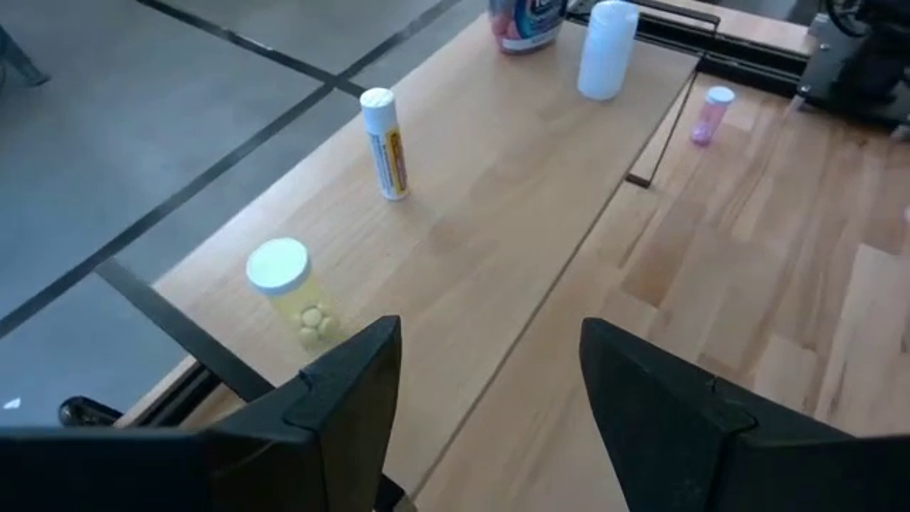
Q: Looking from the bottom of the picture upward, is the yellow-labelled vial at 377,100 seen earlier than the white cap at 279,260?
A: no
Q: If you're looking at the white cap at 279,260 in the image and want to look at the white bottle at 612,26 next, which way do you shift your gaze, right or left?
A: right
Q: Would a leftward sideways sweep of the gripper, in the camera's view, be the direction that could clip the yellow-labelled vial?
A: yes
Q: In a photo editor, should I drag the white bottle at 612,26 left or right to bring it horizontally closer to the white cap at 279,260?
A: left
